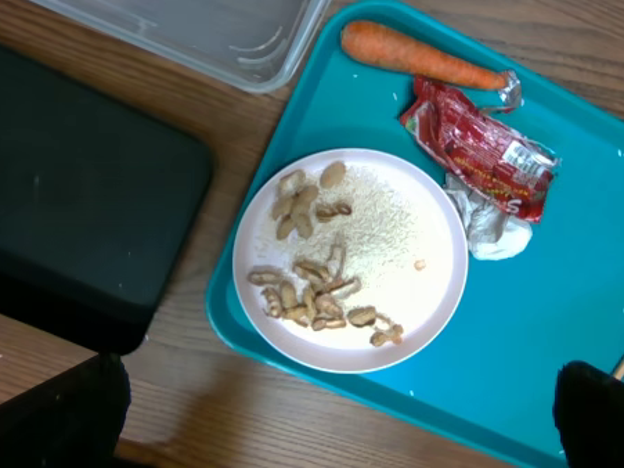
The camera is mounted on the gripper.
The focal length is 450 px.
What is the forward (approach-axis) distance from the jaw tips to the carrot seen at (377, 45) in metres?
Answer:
The carrot: 0.268 m.
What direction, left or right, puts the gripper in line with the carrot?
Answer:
Going by the photo, right.
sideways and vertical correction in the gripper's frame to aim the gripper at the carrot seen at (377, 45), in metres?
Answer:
To line the gripper up with the carrot seen at (377, 45) in its own frame, it should move 0.024 m to the right and 0.043 m up.
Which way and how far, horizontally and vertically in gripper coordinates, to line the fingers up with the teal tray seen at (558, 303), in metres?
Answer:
Go 0.190 m to the right and 0.167 m down.
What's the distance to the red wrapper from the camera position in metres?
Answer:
It's about 0.346 m away.
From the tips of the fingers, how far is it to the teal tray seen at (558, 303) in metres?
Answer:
I'd put it at 0.356 m.
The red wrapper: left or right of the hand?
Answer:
Right.
